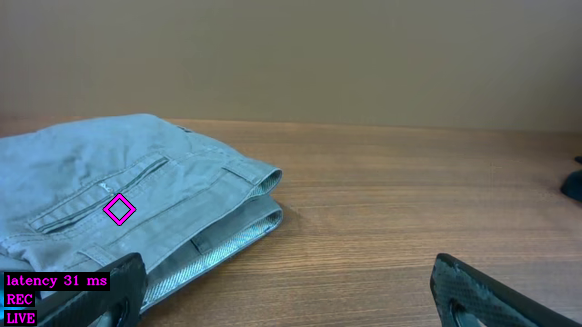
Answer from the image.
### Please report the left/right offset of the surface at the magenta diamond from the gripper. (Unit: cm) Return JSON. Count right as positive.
{"right_cm": -15.8}

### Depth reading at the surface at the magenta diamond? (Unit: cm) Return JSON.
{"value_cm": 27.0}

